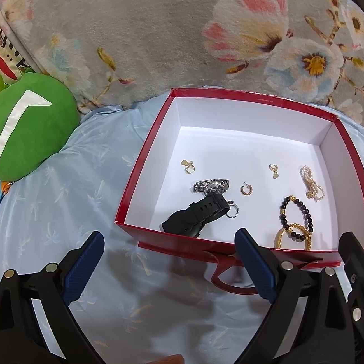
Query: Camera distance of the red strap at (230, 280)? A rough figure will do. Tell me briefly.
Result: 184 mm or so.
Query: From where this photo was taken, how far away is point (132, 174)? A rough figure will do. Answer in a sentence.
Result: It's 177 mm away.
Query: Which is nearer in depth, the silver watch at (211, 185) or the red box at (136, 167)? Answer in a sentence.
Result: That would be the red box.
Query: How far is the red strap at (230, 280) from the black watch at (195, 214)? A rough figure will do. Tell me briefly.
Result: Straight line: 96 mm.
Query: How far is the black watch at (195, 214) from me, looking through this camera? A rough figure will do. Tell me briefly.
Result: 207 mm from the camera.
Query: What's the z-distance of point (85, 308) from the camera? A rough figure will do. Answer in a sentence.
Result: The camera is 162 mm from point (85, 308).
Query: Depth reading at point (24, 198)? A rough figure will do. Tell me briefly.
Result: Somewhere near 282 mm.
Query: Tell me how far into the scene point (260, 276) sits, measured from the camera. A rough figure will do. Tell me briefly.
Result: Maybe 70 mm.
